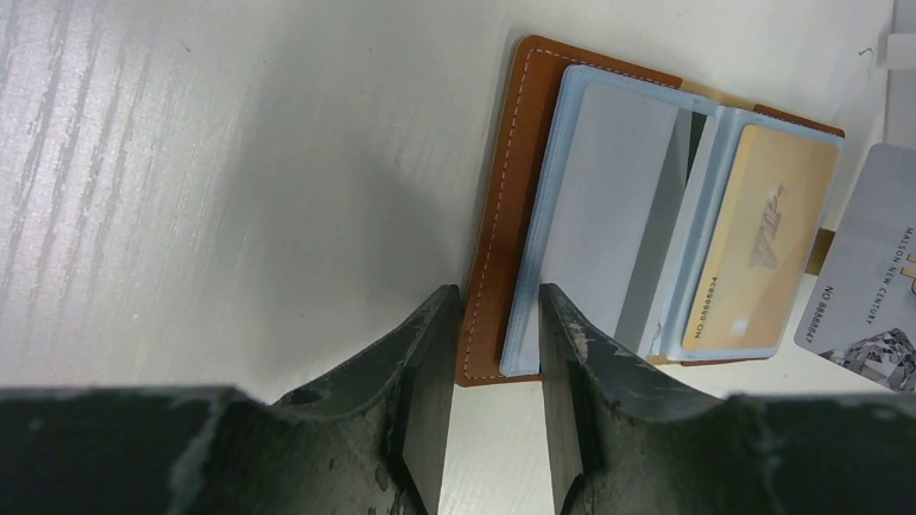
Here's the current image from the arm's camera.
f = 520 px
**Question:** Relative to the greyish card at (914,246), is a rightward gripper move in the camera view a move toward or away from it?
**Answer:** Toward.

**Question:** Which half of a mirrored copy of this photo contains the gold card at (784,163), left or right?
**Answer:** Left.

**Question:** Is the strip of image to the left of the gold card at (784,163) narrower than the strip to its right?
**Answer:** No.

